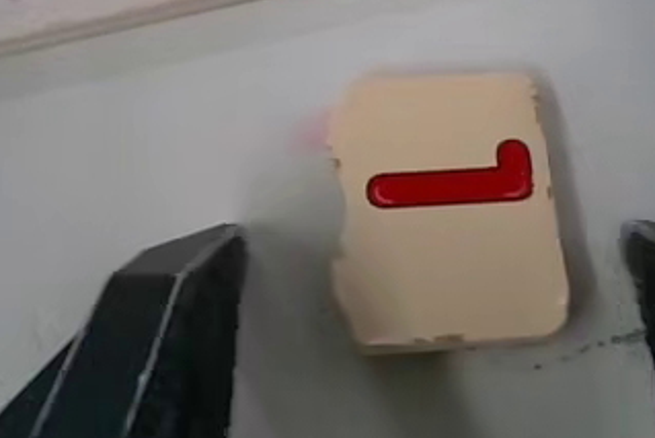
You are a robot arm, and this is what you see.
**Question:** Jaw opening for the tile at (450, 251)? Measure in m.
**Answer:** 0.026 m.

